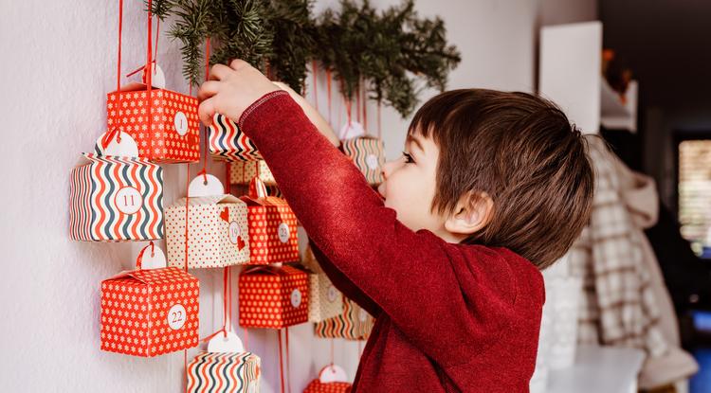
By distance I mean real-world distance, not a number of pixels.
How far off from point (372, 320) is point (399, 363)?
280 mm

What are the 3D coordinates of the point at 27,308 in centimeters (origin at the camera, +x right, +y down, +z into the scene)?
(-26, 9, 50)

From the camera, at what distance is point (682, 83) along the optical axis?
533 cm

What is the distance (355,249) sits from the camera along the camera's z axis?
0.55 m

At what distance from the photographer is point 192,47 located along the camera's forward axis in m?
0.57

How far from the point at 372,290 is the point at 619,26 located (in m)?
4.15

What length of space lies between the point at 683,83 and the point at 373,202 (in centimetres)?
554

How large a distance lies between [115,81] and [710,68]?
5.33m

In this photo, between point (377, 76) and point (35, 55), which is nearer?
point (35, 55)

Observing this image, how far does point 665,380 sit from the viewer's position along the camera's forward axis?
7.24 ft

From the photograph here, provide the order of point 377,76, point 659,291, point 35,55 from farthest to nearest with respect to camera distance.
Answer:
1. point 659,291
2. point 377,76
3. point 35,55

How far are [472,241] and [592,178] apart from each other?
0.17m

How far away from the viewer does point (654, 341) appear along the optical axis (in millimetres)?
2203

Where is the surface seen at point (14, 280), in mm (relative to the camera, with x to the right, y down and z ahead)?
(-259, 64, 494)

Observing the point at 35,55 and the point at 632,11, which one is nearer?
the point at 35,55

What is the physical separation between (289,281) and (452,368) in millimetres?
206

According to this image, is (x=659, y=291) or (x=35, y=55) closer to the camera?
(x=35, y=55)

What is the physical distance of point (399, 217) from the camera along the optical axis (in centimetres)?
72

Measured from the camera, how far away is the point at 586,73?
211 cm

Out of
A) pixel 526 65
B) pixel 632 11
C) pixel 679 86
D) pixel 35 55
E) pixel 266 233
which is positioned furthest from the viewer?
pixel 679 86

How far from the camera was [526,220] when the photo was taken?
2.30 feet

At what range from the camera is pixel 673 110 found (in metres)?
6.13

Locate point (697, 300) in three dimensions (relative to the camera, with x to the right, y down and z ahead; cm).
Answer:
(277, 85, 528)
